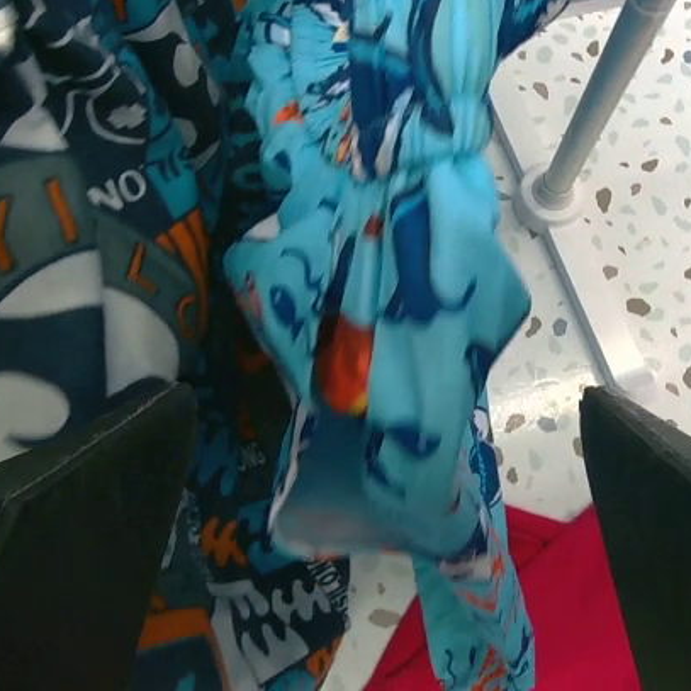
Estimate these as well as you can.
In which direction and by how much should the end effector translate sideways to align with the red cloth seen at (584, 652)? Report lengths in centimeters. Round it.
To line the gripper up with the red cloth seen at (584, 652), it needs to move 12 cm right.
How far does the red cloth seen at (584, 652) lie from the point of view of this shot? Report lengths in centimeters. Round it.
Relative to the camera, the red cloth seen at (584, 652) sits at a depth of 46 cm.
